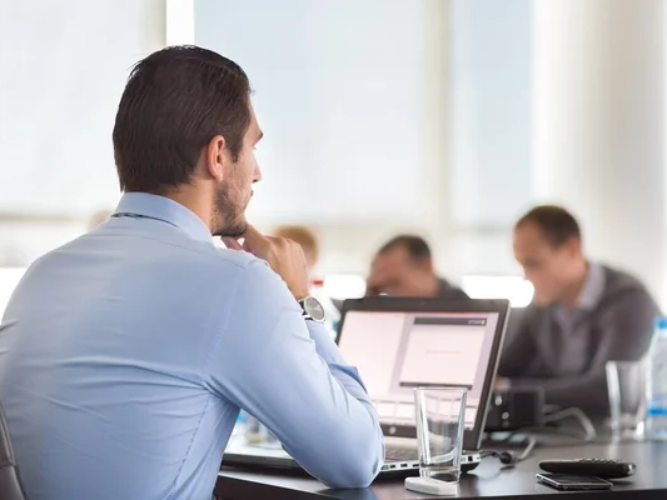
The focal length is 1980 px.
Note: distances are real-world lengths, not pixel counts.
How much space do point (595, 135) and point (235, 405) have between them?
724cm

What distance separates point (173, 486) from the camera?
2532 millimetres

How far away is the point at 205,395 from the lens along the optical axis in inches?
101

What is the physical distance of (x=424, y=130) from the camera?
36.9ft

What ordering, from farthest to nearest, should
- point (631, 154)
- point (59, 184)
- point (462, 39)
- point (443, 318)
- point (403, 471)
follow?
point (462, 39)
point (631, 154)
point (59, 184)
point (443, 318)
point (403, 471)

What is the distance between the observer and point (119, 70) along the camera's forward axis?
690 centimetres

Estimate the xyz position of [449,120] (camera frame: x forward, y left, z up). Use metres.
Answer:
(11.35, -0.67, 0.74)

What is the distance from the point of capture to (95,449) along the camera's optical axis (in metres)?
2.50

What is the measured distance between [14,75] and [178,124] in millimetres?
4931

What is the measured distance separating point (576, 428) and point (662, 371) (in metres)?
0.23

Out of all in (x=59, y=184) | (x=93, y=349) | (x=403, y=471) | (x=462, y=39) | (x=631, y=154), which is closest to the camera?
(x=93, y=349)

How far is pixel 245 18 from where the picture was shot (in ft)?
31.7

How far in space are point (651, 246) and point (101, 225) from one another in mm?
6989

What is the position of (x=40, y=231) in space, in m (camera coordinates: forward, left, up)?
(8.10, 1.20, 0.07)

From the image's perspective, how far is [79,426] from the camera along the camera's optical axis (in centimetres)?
251

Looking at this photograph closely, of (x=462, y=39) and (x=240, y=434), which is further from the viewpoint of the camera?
(x=462, y=39)

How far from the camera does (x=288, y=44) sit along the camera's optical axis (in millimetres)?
10204

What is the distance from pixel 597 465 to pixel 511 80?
8.44 meters

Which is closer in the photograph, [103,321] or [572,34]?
[103,321]

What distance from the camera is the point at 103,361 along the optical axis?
2513 mm

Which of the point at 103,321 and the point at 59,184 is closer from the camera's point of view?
the point at 103,321

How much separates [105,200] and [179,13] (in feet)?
8.84

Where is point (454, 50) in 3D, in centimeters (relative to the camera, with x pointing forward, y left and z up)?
(1131, -69, 114)
